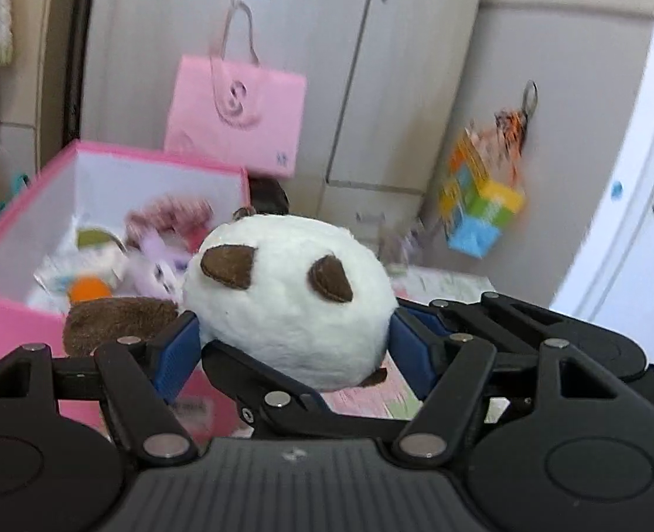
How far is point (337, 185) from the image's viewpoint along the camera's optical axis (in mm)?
1261

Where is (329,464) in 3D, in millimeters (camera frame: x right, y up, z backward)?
(1, -30, -61)

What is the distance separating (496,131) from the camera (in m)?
0.969

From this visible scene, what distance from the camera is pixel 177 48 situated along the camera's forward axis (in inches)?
36.20

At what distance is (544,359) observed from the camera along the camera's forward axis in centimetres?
9.1

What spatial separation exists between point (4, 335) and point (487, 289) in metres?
0.596

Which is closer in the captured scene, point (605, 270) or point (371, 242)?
point (605, 270)

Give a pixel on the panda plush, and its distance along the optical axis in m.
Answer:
[287, 295], 0.133 m

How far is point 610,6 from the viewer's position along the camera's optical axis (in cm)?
64.1

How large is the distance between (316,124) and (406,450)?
3.771ft

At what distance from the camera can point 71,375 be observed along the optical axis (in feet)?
0.274

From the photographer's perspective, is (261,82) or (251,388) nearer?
(251,388)

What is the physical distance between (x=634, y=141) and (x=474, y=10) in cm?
67.8

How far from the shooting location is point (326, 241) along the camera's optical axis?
0.473ft

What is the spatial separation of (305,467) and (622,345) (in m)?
0.142

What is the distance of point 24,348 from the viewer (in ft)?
0.272

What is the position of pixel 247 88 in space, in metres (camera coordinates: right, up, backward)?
(-0.184, 0.411, -0.947)

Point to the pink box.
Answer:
(11, 318)

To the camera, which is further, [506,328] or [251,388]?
[506,328]
